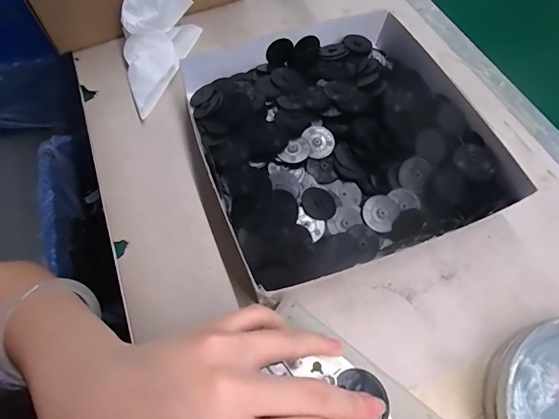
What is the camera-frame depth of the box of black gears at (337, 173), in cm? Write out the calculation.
Edge pixels: (225, 222), (485, 121)
Real size across the view ~ 22.9 cm
Size in the image = sqrt((485 - 225)**2 + (222 - 121)**2) = 279 px
Focal length ~ 370 px
Distance from the camera = focal length * real size / size in the image = 370 * 22.9 / 279 = 30.4 cm
